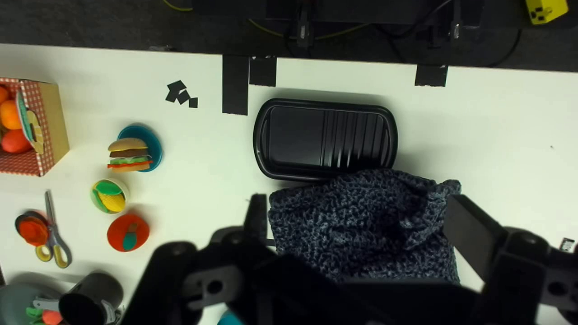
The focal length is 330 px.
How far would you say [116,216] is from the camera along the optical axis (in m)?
0.774

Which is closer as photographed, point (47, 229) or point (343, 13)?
point (343, 13)

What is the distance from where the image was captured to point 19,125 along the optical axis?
0.655 metres

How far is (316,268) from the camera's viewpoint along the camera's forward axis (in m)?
0.578

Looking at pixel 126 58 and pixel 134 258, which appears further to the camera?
pixel 134 258

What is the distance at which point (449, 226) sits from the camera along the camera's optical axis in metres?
0.153

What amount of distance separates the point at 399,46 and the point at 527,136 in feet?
2.874

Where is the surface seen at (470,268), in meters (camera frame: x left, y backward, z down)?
(-0.365, -0.672, 0.214)

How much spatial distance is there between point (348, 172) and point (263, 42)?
3.197ft

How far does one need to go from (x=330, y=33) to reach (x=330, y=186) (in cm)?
97.9

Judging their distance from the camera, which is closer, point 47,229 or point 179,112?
point 179,112

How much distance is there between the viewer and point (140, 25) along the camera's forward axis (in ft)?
4.850

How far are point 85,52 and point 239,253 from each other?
709 millimetres

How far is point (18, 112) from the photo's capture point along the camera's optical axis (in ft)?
1.993

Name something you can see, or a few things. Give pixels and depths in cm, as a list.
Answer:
- black tray [293, 135]: 62.5 cm
- white table [510, 131]: 57.1 cm
- fleece blanket [365, 234]: 54.9 cm

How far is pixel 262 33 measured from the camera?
4.594 feet

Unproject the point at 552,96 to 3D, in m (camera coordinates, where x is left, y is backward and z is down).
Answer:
(-0.430, -0.543, -0.109)

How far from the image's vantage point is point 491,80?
0.550m
